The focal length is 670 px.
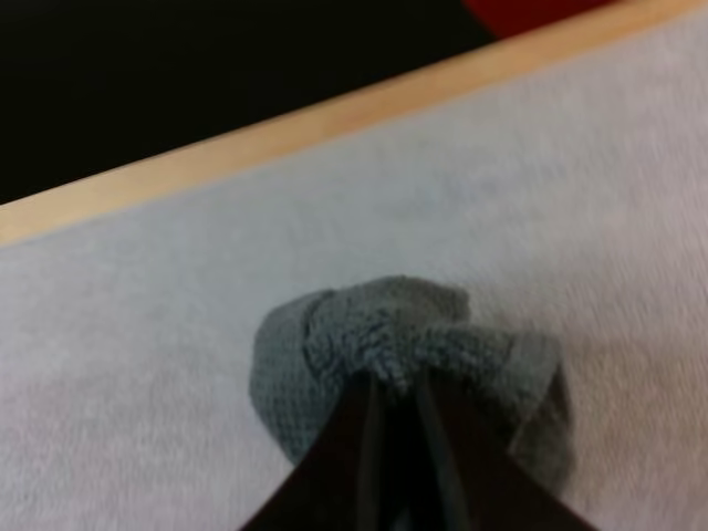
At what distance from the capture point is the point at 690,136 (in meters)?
0.37

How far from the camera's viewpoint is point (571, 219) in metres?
0.38

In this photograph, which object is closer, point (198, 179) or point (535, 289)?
point (535, 289)

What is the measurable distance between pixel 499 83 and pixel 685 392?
22.7cm

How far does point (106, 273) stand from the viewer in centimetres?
52.1

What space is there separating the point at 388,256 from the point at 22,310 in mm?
316

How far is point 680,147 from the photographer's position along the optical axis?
373 millimetres

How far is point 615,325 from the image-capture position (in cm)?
34.7

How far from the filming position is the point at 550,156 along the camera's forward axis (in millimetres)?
403

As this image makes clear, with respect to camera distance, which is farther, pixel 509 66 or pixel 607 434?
pixel 509 66

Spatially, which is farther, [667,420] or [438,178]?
[438,178]

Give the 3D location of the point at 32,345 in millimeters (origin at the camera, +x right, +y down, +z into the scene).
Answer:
(-253, 54, 522)

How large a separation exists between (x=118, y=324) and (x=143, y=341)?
0.096 ft

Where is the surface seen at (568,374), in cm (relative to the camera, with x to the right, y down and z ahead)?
(10.4, 5.0, 34.2)

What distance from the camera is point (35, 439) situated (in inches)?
18.79

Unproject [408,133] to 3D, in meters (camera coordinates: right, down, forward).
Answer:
(0.031, -0.096, 0.454)

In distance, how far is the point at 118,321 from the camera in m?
0.50

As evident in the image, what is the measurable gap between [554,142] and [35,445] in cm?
40.3

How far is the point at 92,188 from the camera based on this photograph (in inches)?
22.41

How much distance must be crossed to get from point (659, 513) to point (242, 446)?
0.767 ft

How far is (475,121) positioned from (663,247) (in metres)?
0.14
